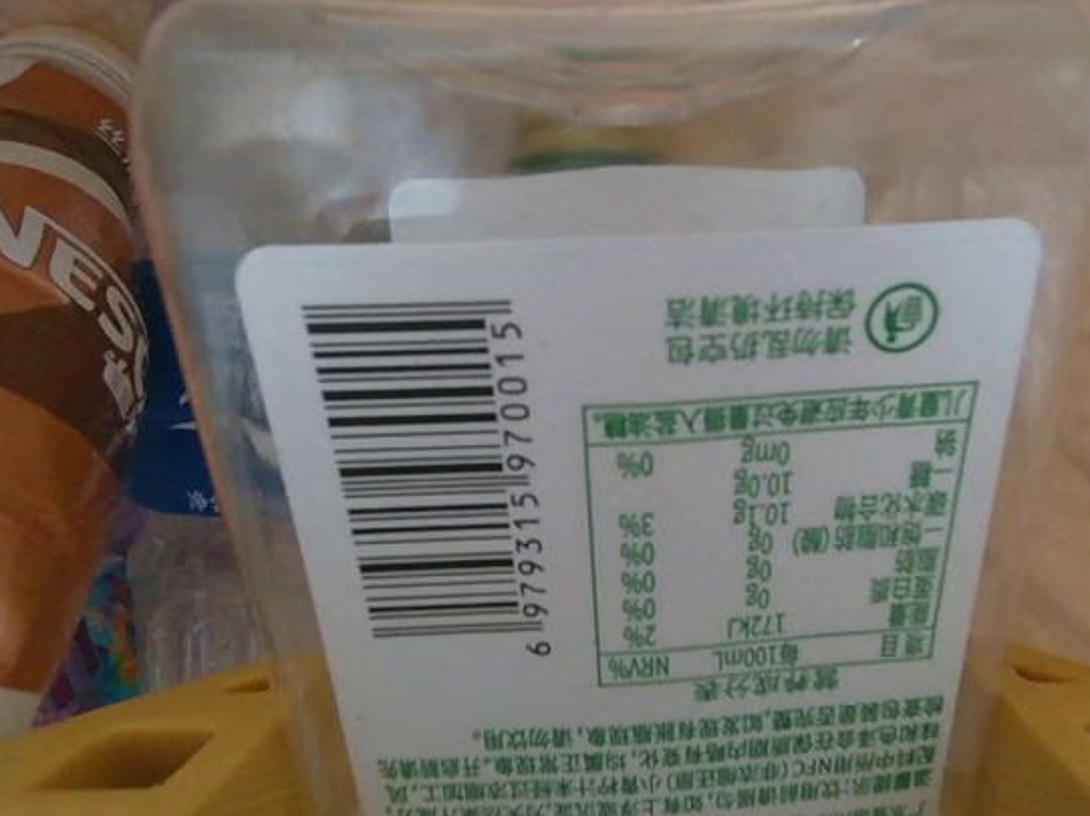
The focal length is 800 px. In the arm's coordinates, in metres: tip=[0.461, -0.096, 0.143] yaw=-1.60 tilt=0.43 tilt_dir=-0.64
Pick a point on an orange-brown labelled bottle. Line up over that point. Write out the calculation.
Orange-brown labelled bottle: at (57, 119)
Spot straight below the gripper: (644, 678)
Offset right in the image: about -0.081 m
Offset up in the image: about 0.077 m
Image right, in the arm's axes = (cos(yaw), sin(yaw)) = (cos(-1.60), sin(-1.60)) = (-0.029, -1.000)
Image up, in the arm's axes = (-sin(yaw), cos(yaw)) = (1.000, -0.029)
Move = offset right * image right + offset up * image up = -0.081 * (-0.029, -1.000) + 0.077 * (1.000, -0.029) = (0.079, 0.079) m
Goal = tip + move = (0.461, -0.096) + (0.079, 0.079) = (0.540, -0.017) m
Length of the move = sqrt(0.079^2 + 0.079^2) = 0.112 m
Already lined up (within 0.02 m)? 0.112 >= 0.02, so no
